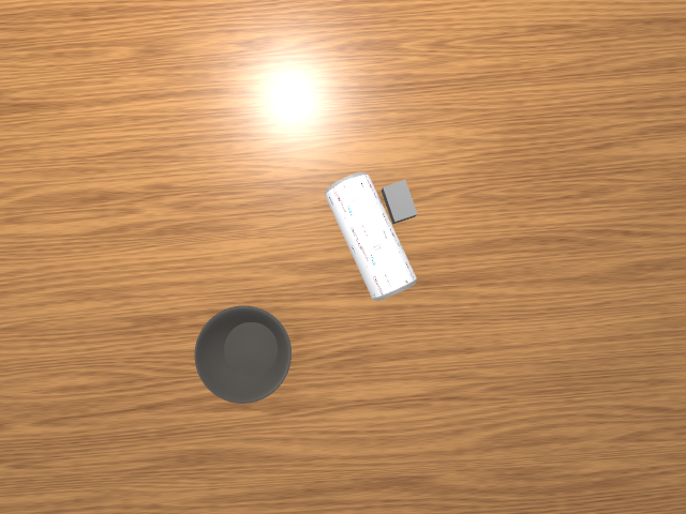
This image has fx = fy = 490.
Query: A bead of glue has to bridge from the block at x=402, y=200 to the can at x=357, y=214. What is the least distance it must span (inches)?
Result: 0.2 in
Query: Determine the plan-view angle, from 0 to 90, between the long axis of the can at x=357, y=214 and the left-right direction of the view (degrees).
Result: 66 deg
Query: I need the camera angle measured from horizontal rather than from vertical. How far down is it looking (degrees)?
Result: 86 deg
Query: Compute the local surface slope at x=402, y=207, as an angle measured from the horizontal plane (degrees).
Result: 0 deg
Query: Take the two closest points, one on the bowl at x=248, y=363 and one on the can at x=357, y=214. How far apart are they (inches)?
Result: 3.8 in
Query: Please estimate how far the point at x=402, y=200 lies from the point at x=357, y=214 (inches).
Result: 2.4 in
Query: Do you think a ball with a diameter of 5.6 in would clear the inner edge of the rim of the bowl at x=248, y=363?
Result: nope
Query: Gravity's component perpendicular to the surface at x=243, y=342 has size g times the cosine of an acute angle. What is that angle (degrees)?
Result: 0 deg
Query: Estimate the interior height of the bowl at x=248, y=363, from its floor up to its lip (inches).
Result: 1.7 in
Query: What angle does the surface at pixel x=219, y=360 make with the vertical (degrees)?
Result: 34 deg
